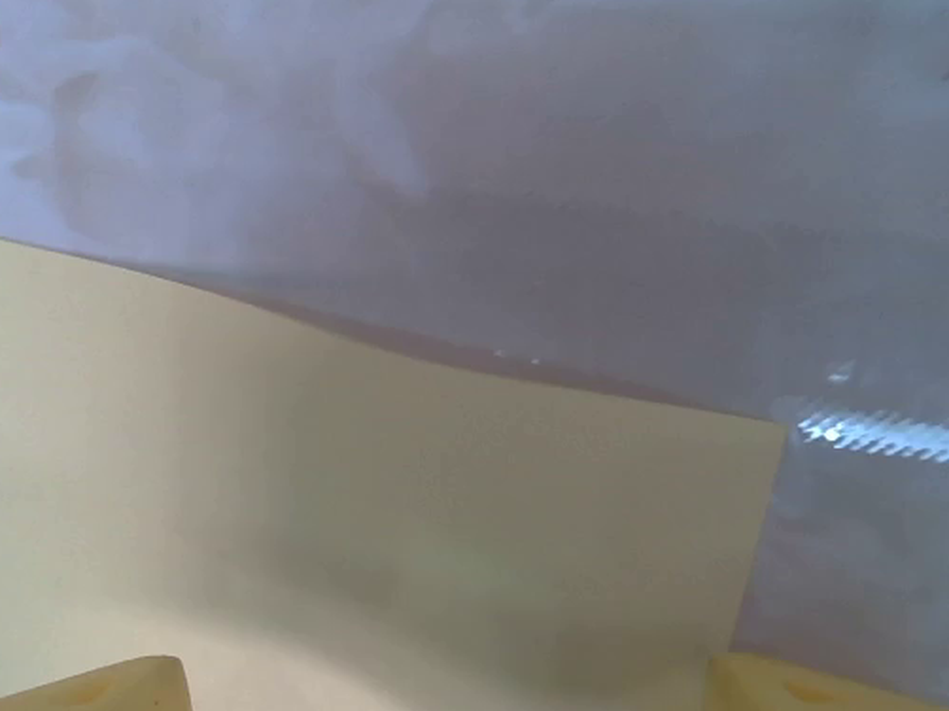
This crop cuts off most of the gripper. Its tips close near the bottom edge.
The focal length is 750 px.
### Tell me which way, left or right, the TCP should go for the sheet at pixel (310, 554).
Left.

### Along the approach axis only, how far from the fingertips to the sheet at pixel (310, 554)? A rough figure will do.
Around 2 centimetres forward.

